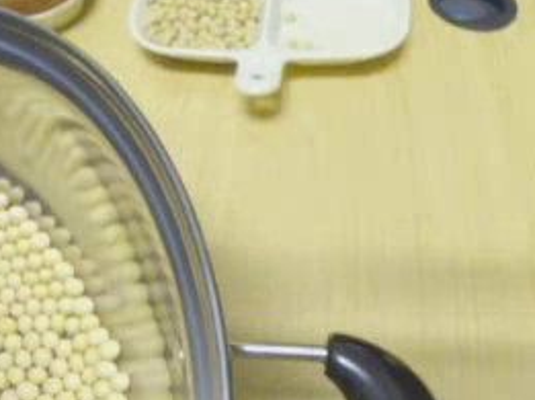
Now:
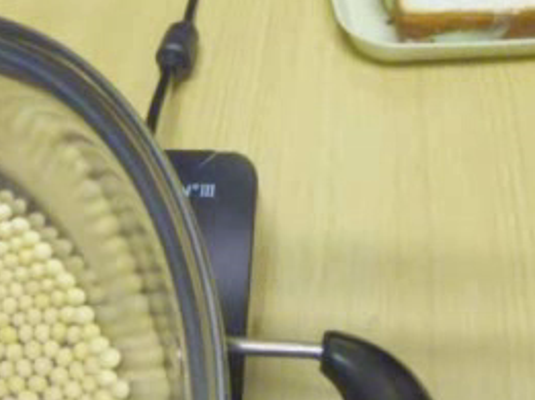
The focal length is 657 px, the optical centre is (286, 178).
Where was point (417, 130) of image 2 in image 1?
out of view
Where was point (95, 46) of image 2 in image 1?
out of view
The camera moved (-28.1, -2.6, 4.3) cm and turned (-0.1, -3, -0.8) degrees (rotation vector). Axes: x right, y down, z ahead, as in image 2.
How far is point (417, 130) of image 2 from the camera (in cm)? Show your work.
Match in image 1: out of view, so can't triangulate
Depth by eye ≈ 31.8 cm
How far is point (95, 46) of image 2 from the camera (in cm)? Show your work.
Match in image 1: out of view, so can't triangulate
Depth by eye ≈ 35.7 cm
